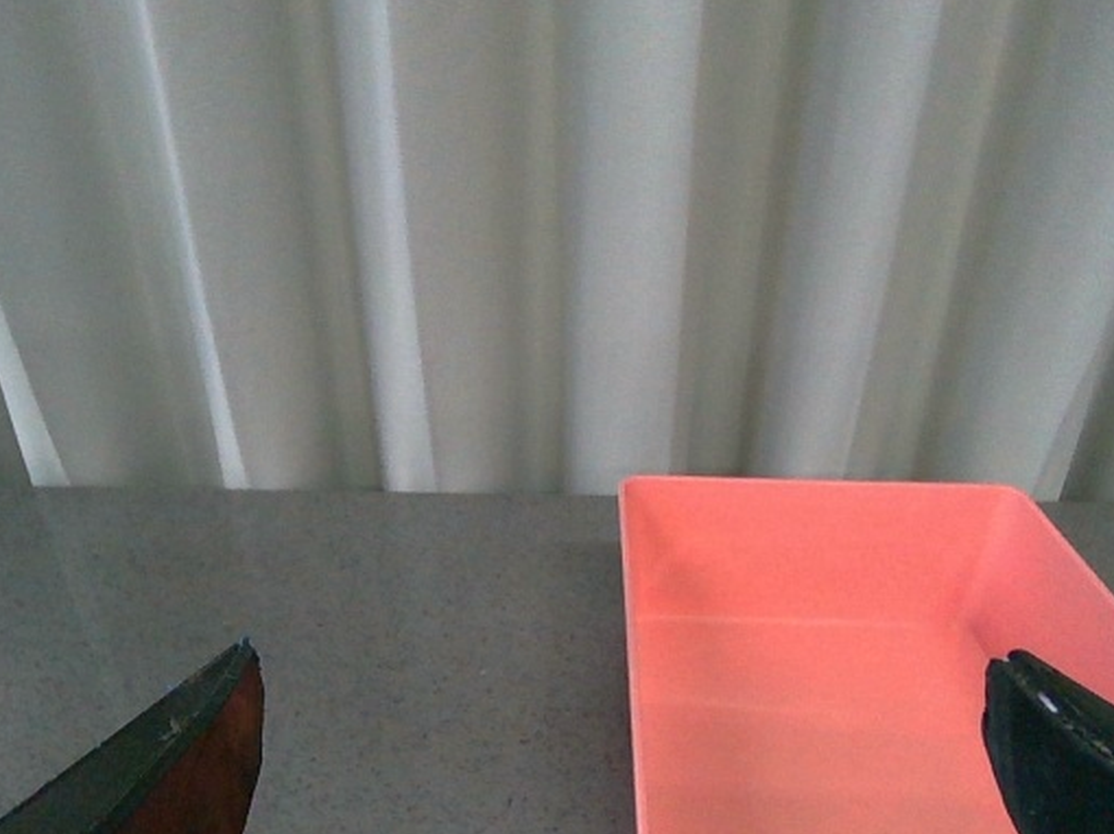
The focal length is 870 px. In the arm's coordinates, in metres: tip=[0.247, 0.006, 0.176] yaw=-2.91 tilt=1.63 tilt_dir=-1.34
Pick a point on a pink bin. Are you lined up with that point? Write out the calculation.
Pink bin: at (820, 776)
Where the gripper would land if lowered vertically: below the picture
Error right in the picture ≈ 0.135 m
Error up in the picture ≈ 0.262 m
Picture right, in the arm's axes = (cos(yaw), sin(yaw)) = (cos(-2.91), sin(-2.91)) = (-0.973, -0.230)
Picture up, in the arm's axes = (-sin(yaw), cos(yaw)) = (0.230, -0.973)
Move = error right × picture right + error up × picture up = 0.135 × (-0.973, -0.230) + 0.262 × (0.230, -0.973) = (-0.071, -0.286) m
New position = tip + move = (0.247, 0.006) + (-0.071, -0.286) = (0.176, -0.280) m
Length of the move = √((-0.071)² + (-0.286)²) = 0.295 m
Lined up (within 0.02 m)? 0.295 ≥ 0.02, so no
